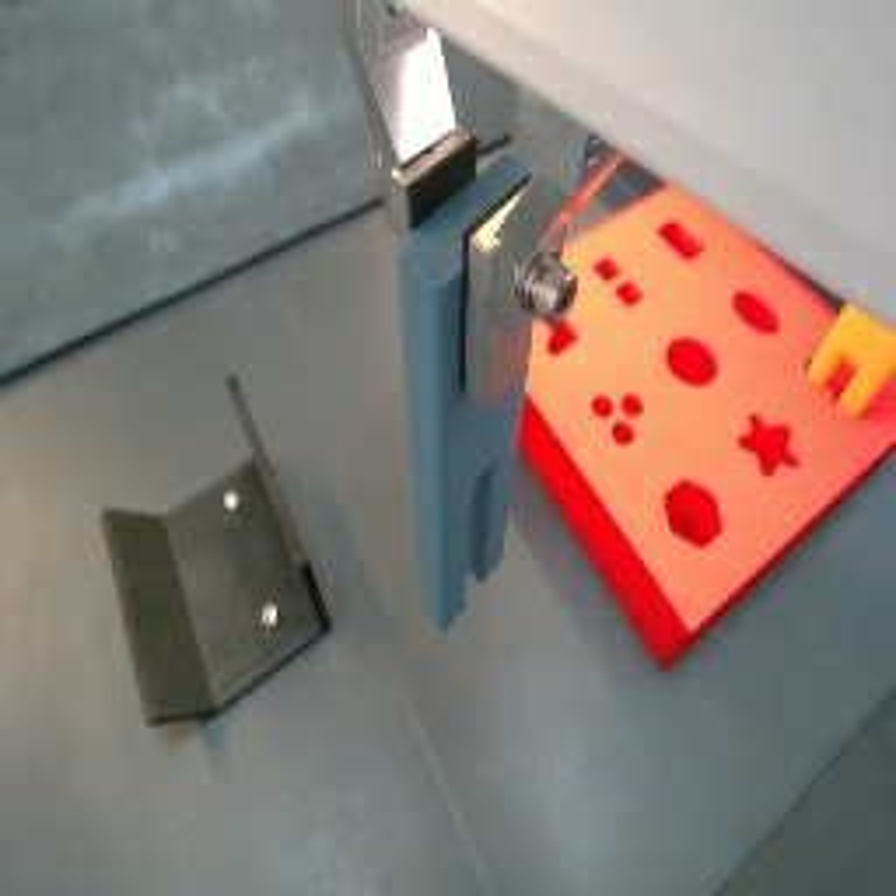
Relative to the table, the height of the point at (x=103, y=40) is 12.3 centimeters.
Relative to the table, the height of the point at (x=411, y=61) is 27.8 centimeters.
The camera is 34.1 centimeters above the table.
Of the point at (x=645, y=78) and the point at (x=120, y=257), the point at (x=645, y=78) is higher.
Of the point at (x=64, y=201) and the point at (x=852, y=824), the point at (x=64, y=201) is higher.
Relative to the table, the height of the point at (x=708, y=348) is 5.0 centimeters.
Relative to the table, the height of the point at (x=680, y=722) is 0.0 centimeters.
